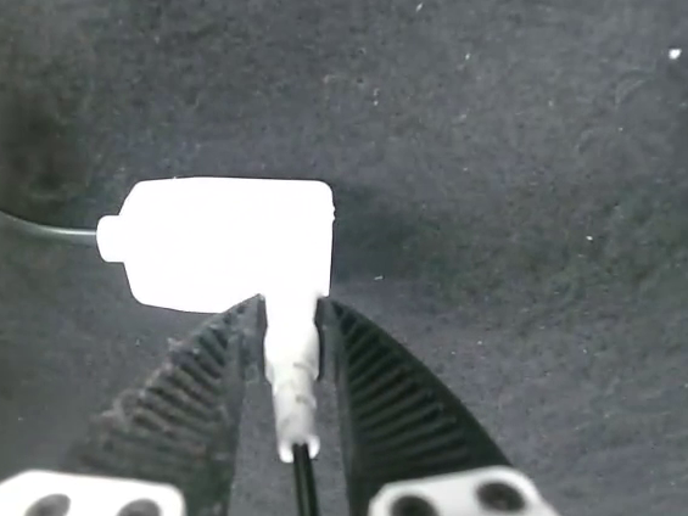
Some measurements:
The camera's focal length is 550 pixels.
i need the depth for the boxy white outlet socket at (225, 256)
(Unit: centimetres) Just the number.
13.4
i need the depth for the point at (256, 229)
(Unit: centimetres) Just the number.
13.1
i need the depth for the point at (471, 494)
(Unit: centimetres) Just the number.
7.8
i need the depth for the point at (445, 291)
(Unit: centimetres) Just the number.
14.8
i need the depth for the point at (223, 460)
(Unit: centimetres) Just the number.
8.9
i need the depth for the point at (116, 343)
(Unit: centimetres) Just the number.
16.6
